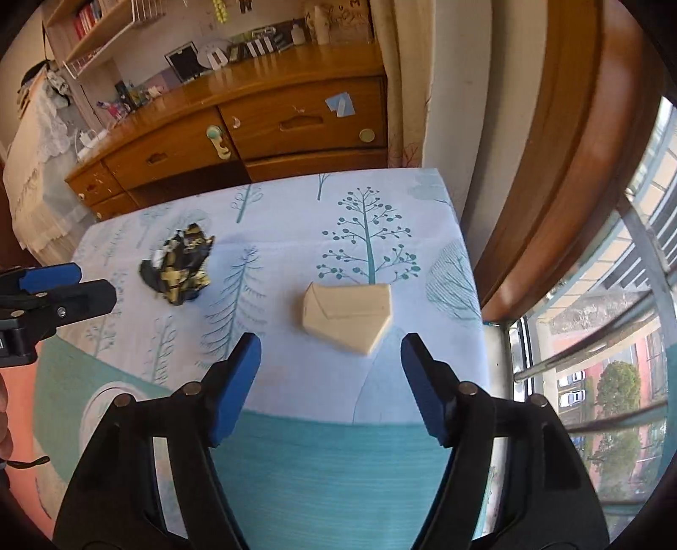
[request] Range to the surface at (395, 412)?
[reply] 14 centimeters
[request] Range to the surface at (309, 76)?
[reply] 36 centimeters
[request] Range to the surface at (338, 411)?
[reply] 15 centimeters
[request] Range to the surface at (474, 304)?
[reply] 17 centimeters
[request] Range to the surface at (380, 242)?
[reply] 22 centimeters
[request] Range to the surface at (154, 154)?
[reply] 52 centimeters
